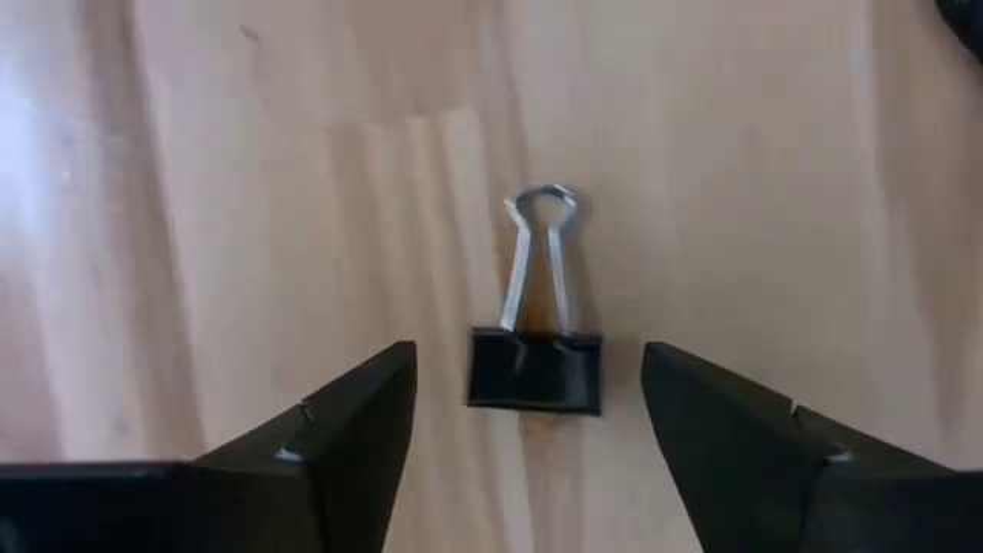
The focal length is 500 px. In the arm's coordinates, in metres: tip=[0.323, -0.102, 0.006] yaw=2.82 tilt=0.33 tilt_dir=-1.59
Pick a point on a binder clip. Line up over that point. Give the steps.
Binder clip: at (535, 361)
Spot straight below the gripper: (541, 350)
Error right in the image ≈ -0.001 m
Error up in the image ≈ -0.003 m
Image right, in the arm's axes = (cos(yaw), sin(yaw)) = (cos(2.82), sin(2.82)) = (-0.949, 0.316)
Image up, in the arm's axes = (-sin(yaw), cos(yaw)) = (-0.316, -0.949)
Move = error right × image right + error up × image up = -0.001 × (-0.949, 0.316) + (-0.003) × (-0.316, -0.949) = (0.002, 0.003) m
Target = tip + move = (0.323, -0.102) + (0.002, 0.003) = (0.325, -0.099) m
Distance to move = √(0.002² + 0.003²) = 0.004 m
Already lined up (within 0.02 m)? 0.004 < 0.02, so yes
